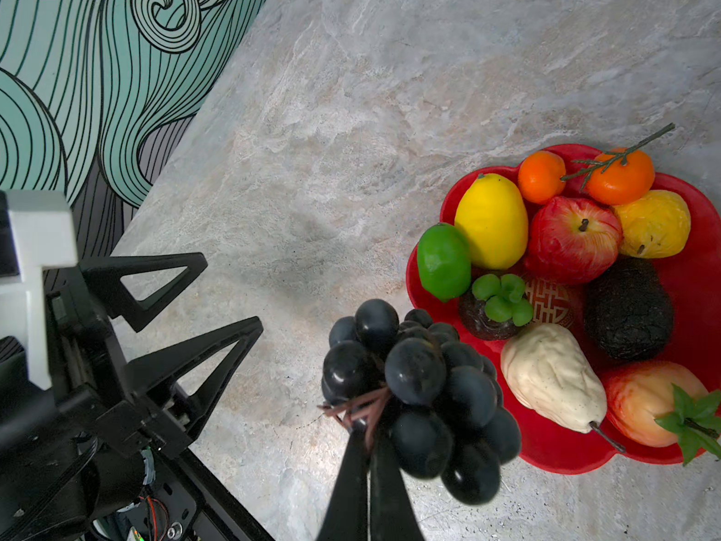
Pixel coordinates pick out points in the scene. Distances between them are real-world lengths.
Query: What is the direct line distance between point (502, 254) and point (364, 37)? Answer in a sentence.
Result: The distance separating point (502, 254) and point (364, 37) is roughly 14.9 inches.
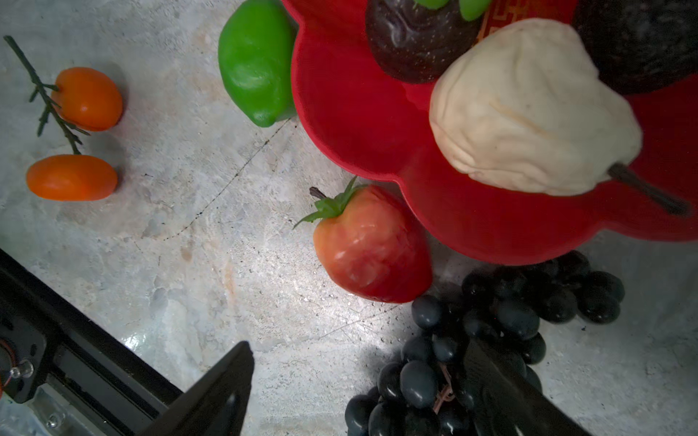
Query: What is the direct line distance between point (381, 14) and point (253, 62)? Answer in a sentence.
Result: The distance separating point (381, 14) and point (253, 62) is roughly 2.8 inches.
